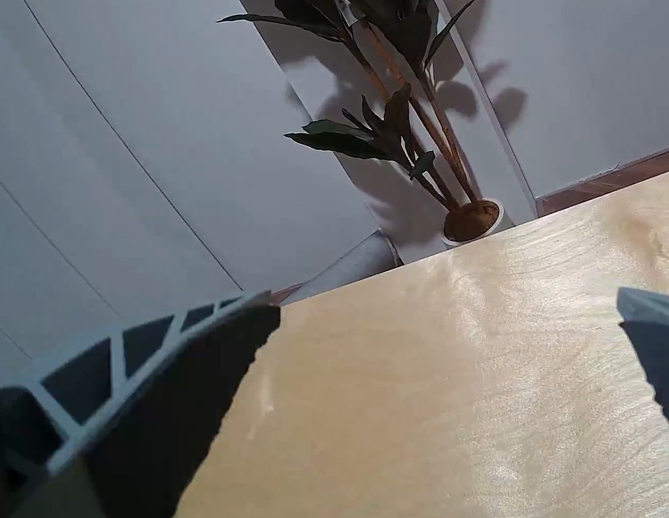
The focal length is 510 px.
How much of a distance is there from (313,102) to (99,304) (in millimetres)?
1303

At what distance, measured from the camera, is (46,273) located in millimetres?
2045

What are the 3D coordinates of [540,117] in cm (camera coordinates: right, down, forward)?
(67.8, -45.9, 158.9)

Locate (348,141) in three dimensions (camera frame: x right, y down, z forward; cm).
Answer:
(2.2, -28.9, 129.4)

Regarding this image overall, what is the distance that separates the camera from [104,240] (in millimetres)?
2043

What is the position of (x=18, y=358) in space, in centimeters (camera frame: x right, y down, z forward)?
(-109.2, 35.9, 185.9)

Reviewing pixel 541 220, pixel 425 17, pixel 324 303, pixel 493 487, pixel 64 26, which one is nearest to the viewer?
pixel 493 487

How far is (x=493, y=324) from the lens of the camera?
18.25 inches

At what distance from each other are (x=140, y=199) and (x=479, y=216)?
124.5 centimetres

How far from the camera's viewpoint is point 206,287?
2192mm

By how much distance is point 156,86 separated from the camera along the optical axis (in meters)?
1.792

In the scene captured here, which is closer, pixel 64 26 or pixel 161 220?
pixel 64 26

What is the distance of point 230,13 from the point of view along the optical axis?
156.7cm

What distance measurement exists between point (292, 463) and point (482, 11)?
1.389 meters

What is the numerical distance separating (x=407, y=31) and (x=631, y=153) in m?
0.970

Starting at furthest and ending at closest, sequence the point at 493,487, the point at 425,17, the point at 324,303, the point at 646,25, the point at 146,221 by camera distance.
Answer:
1. the point at 146,221
2. the point at 646,25
3. the point at 425,17
4. the point at 324,303
5. the point at 493,487

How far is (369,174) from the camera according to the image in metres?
1.635

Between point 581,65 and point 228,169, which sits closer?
point 581,65

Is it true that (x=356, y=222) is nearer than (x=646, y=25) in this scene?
No

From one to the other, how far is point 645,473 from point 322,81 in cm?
136.0

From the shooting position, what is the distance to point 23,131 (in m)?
1.789

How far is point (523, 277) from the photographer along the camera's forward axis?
0.480 m

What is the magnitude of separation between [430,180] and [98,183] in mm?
1164
